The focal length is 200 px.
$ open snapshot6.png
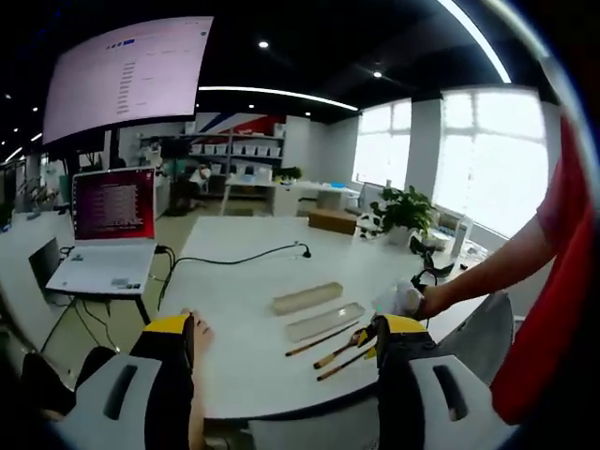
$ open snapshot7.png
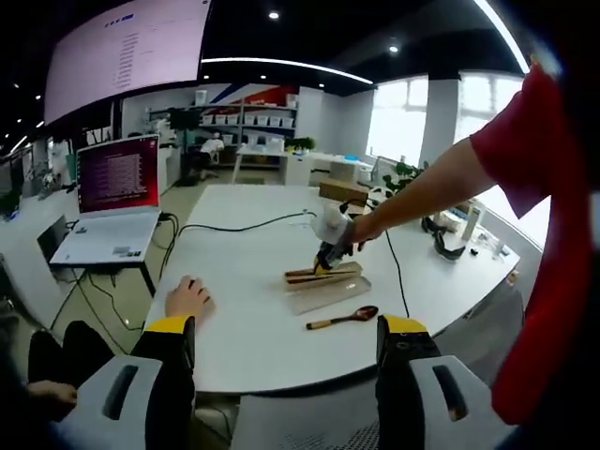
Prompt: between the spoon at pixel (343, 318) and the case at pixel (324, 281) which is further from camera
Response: the case

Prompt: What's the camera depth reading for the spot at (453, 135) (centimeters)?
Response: about 192.7 cm

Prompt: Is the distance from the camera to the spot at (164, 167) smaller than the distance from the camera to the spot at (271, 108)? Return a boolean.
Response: true

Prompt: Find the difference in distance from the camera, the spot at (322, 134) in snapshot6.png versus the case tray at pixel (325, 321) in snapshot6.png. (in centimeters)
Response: about 543.6 cm

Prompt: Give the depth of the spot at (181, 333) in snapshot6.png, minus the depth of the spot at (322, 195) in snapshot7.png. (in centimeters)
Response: -112.6 cm

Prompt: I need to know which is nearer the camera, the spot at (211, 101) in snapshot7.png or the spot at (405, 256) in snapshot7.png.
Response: the spot at (405, 256) in snapshot7.png

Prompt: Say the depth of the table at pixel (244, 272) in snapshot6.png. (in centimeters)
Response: about 67.4 cm

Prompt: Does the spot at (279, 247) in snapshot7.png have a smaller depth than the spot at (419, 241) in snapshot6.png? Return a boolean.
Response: true

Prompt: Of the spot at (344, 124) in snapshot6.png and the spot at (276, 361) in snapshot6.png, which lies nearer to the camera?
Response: the spot at (276, 361) in snapshot6.png

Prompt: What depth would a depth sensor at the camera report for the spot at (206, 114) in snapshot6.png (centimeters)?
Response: about 505.8 cm

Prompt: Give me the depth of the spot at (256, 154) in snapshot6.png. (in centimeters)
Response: about 553.0 cm

